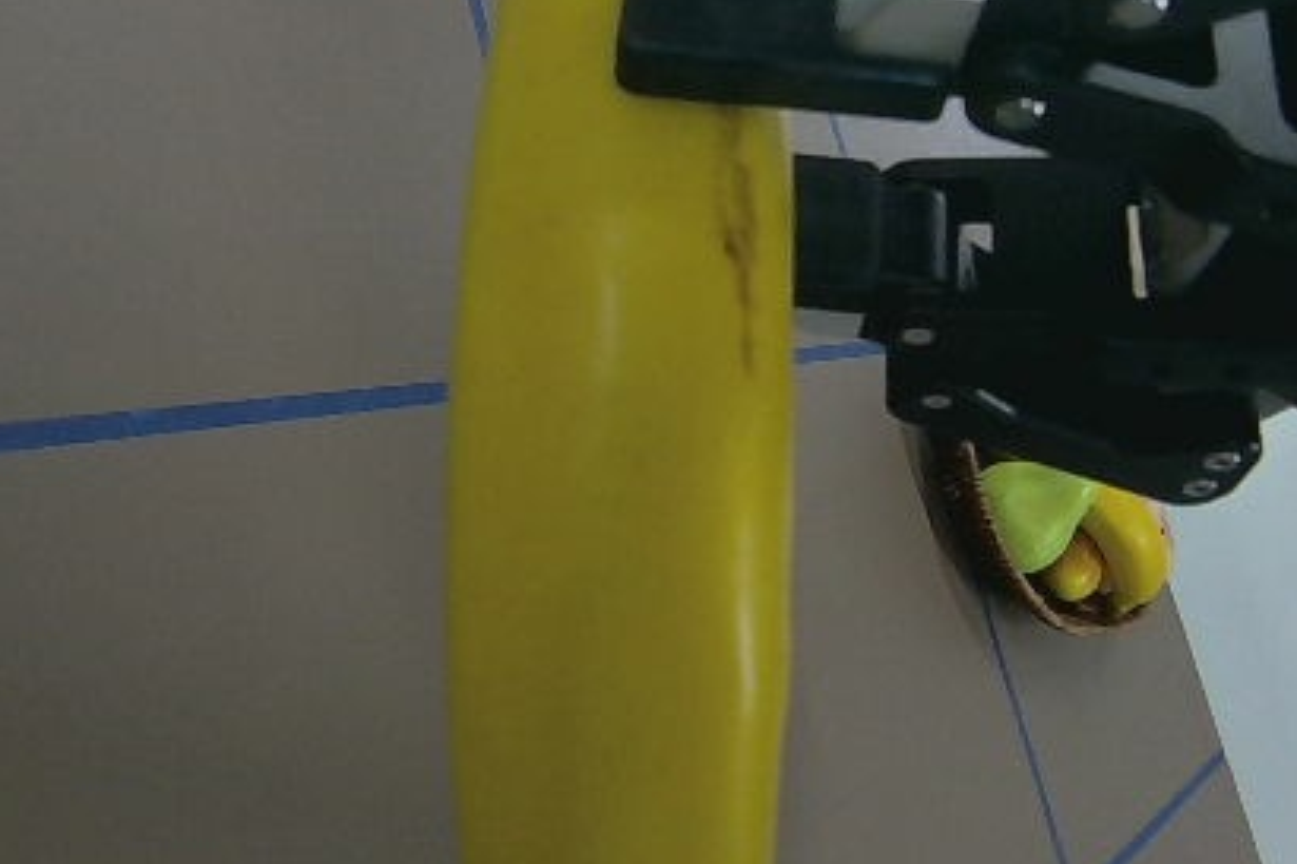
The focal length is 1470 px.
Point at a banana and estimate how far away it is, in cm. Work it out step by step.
Position in the image: (640, 720)
Opposite edges: (454, 383), (789, 386)
Apparent span = √((789 - 454)² + (386 - 383)²) = 335 px
Real span ≈ 4.8 cm
Depth = focal length × real span / apparent span = 1470 × 4.8 / 335 = 21.1 cm
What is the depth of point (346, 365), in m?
0.632
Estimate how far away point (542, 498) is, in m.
0.203
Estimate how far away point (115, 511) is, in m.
0.523
